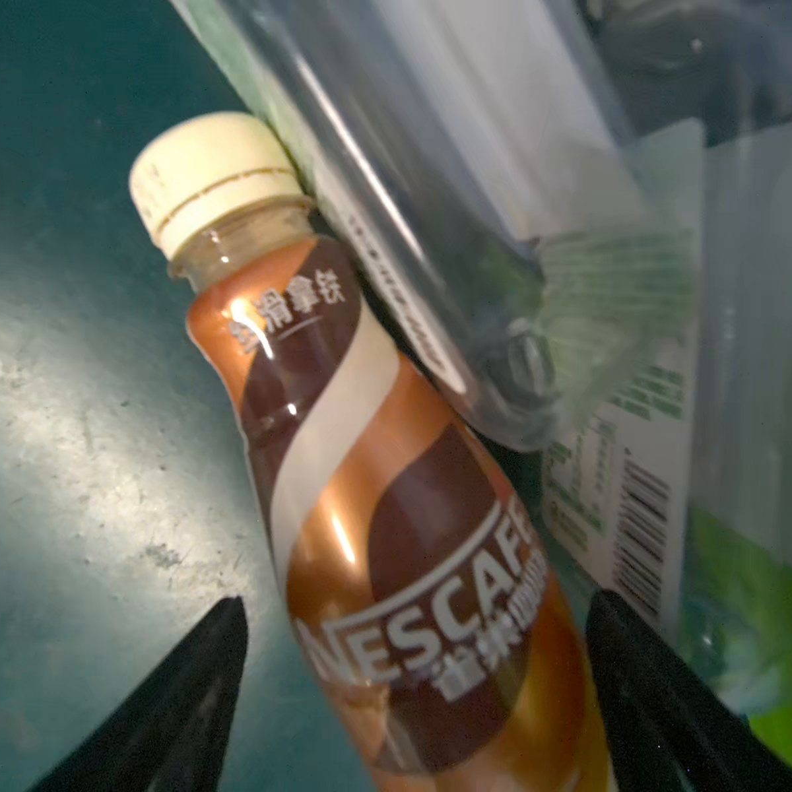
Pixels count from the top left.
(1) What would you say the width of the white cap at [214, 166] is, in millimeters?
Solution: 18 millimeters
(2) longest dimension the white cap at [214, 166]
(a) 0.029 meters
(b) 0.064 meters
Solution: (a) 0.029 meters
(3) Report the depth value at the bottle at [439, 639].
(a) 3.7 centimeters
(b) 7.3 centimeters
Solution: (b) 7.3 centimeters
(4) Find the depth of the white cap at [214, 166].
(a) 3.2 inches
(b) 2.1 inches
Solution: (a) 3.2 inches
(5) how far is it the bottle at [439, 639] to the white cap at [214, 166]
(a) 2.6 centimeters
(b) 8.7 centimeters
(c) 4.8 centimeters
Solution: (b) 8.7 centimeters
